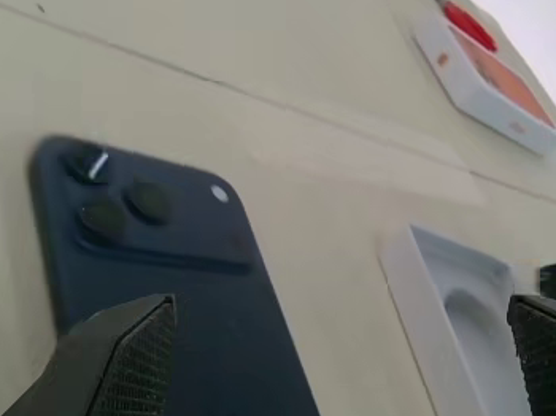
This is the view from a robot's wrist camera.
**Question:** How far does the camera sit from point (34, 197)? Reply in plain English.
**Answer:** I'd estimate 0.173 m.

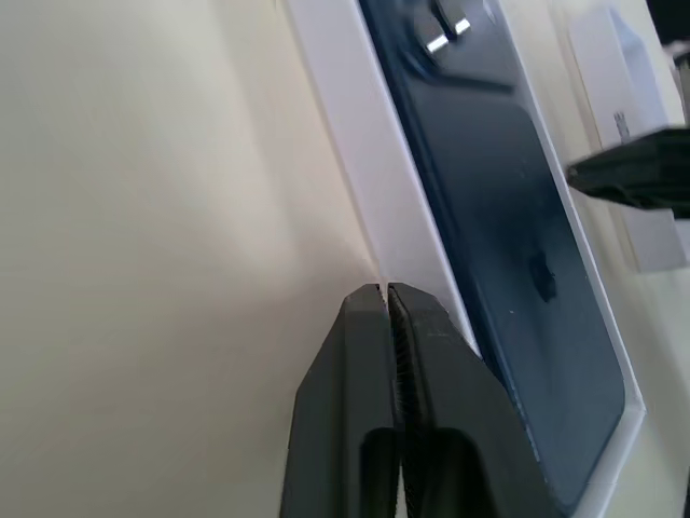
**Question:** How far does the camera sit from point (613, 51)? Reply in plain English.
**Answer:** I'd estimate 0.312 m.

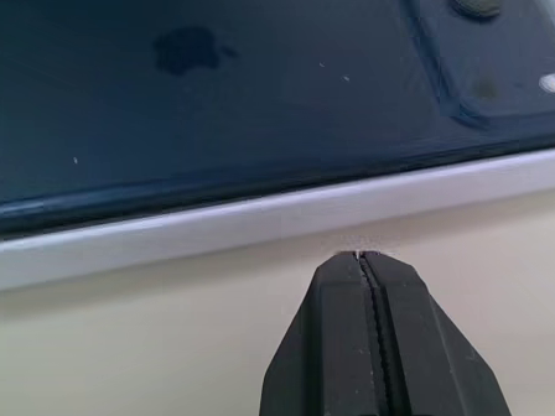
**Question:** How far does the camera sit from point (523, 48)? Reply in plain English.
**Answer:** I'd estimate 0.140 m.

